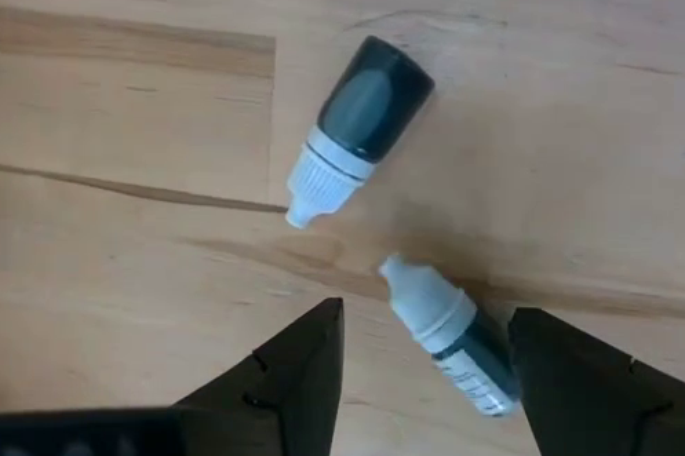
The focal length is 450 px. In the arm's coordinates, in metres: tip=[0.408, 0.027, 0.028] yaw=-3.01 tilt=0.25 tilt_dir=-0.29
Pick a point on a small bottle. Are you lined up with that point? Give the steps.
Small bottle: at (444, 320)
Going straight down, the gripper lands at: (433, 317)
Gap right in the image: about 0.002 m
Gap up in the image: about 0.000 m
Image right, in the arm's axes = (cos(yaw), sin(yaw)) = (cos(-3.01), sin(-3.01)) = (-0.991, -0.131)
Image up, in the arm's axes = (-sin(yaw), cos(yaw)) = (0.131, -0.991)
Move = gap right * image right + gap up * image up = 0.002 * (-0.991, -0.131) + 0.000 * (0.131, -0.991) = (-0.002, 0.000) m
New position = tip + move = (0.408, 0.027) + (-0.002, 0.000) = (0.406, 0.027) m
Length of the move = sqrt((-0.002)^2 + 0.000^2) = 0.002 m
Lined up (within 0.02 m)? 0.002 < 0.02, so yes
